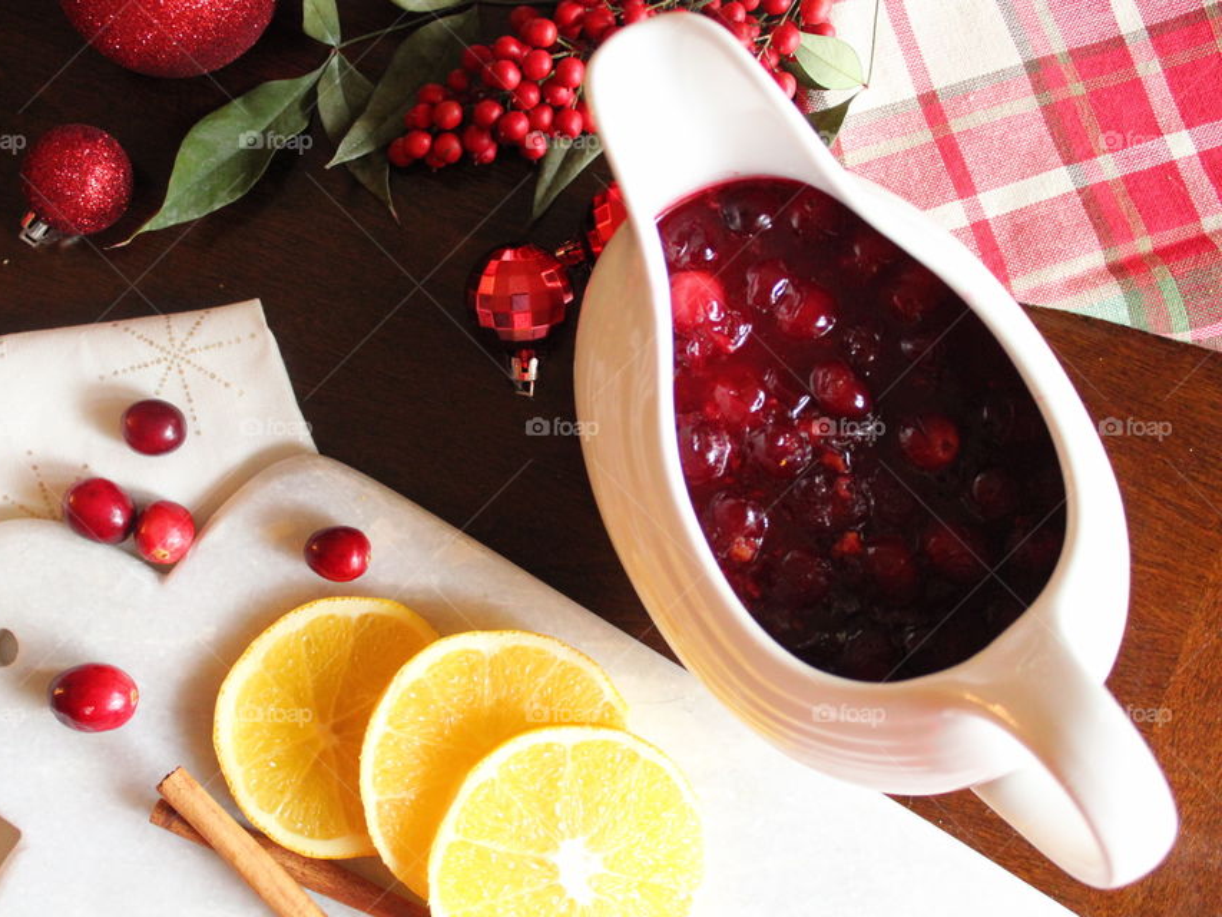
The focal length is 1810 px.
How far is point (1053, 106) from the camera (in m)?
0.47
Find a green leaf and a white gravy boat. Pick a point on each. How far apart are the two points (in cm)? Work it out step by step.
Green leaf: pixel (232, 149), depth ≈ 46.9 cm
White gravy boat: pixel (662, 545), depth ≈ 37.3 cm
Offset in the image plane ≈ 14.3 cm
Depth offset = 46.9 − 37.3 = 9.6 cm
Total distance = √(offset in the image plane² + depth offset²) = √(14.3² + 9.6²) = 17.2 cm
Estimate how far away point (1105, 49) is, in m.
0.47
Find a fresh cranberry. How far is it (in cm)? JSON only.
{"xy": [92, 697], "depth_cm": 46.1}
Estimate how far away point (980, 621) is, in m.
0.38
